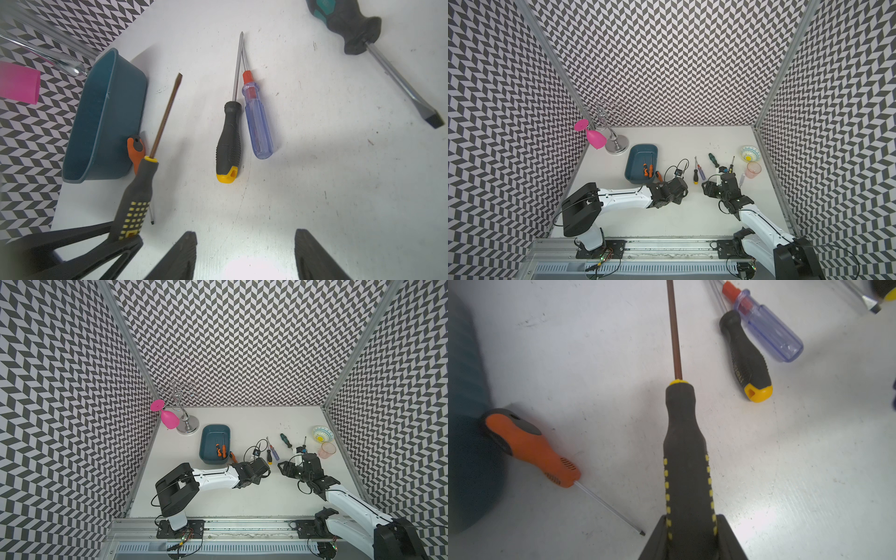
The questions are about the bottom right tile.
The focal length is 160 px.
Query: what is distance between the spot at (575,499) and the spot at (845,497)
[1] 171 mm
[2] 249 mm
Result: 2
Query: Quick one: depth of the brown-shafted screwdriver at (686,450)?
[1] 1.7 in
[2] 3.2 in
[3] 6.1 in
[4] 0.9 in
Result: 2
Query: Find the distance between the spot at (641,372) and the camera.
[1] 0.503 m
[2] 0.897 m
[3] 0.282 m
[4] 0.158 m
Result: 4
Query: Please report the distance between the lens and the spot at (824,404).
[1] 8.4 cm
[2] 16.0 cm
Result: 2
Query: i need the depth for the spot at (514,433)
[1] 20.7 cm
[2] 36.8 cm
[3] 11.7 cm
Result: 3
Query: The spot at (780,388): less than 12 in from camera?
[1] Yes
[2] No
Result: 1
